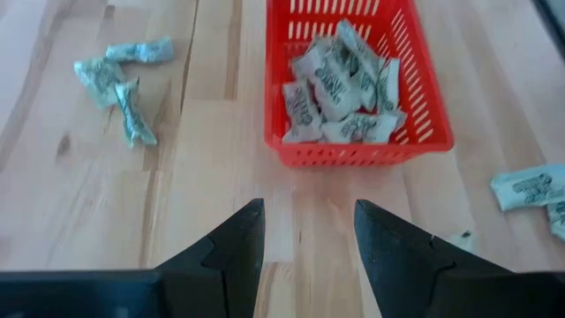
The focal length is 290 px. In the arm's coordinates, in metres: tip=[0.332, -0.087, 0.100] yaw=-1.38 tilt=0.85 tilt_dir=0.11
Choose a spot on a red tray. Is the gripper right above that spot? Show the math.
Red tray: at (385, 21)
Where the gripper would land: (288, 257)
Offset right in the picture ~ 0.083 m
Offset up in the picture ~ 0.193 m
Picture right, in the arm's axes = (cos(yaw), sin(yaw)) = (cos(-1.38), sin(-1.38)) = (0.190, -0.982)
Picture up, in the arm's axes = (-sin(yaw), cos(yaw)) = (0.982, 0.190)
Move = offset right * picture right + offset up * picture up = 0.083 * (0.190, -0.982) + 0.193 * (0.982, 0.190) = (0.205, -0.045) m
New position = tip + move = (0.332, -0.087) + (0.205, -0.045) = (0.537, -0.132) m
Distance to move = sqrt(0.205**2 + (-0.045)**2) = 0.210 m
Lined up (within 0.02 m)? 0.210 >= 0.02, so no
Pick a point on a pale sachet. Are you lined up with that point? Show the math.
Pale sachet: at (531, 186)
Where the gripper would land: (288, 257)
Offset right in the picture ~ 0.183 m
Offset up in the picture ~ 0.049 m
Picture right, in the arm's axes = (cos(yaw), sin(yaw)) = (cos(-1.38), sin(-1.38)) = (0.190, -0.982)
Picture up, in the arm's axes = (-sin(yaw), cos(yaw)) = (0.982, 0.190)
Move = offset right * picture right + offset up * picture up = 0.183 * (0.190, -0.982) + 0.049 * (0.982, 0.190) = (0.083, -0.170) m
New position = tip + move = (0.332, -0.087) + (0.083, -0.170) = (0.415, -0.257) m
Distance to move = sqrt(0.083**2 + (-0.170)**2) = 0.189 m
Lined up (within 0.02 m)? 0.189 >= 0.02, so no
